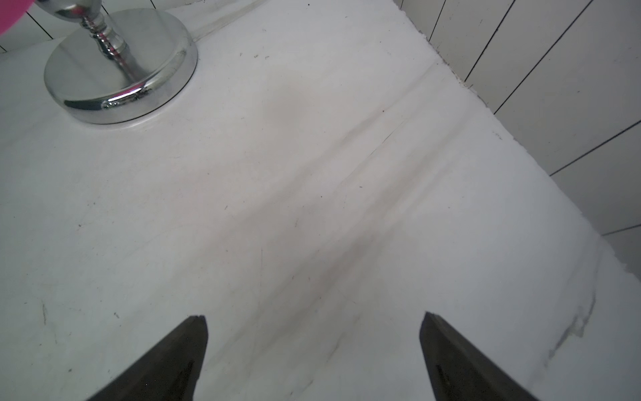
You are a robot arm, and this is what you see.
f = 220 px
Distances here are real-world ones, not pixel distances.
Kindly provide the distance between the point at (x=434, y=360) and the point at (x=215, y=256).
145 mm
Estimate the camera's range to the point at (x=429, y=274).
158 mm
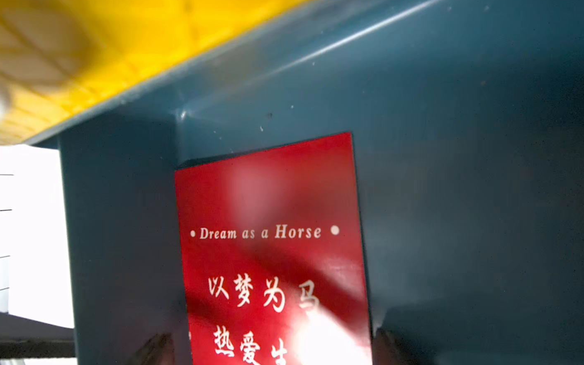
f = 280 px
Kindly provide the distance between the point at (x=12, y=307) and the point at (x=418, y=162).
626 mm
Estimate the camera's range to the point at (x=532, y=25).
78 mm
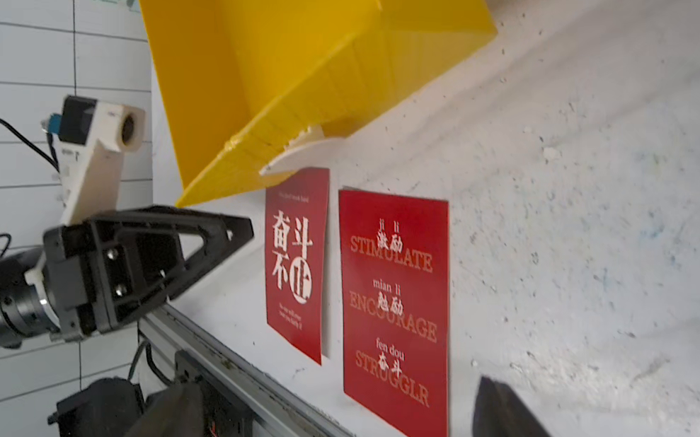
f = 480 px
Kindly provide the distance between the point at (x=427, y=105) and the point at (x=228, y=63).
135 mm
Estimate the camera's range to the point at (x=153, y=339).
739 mm
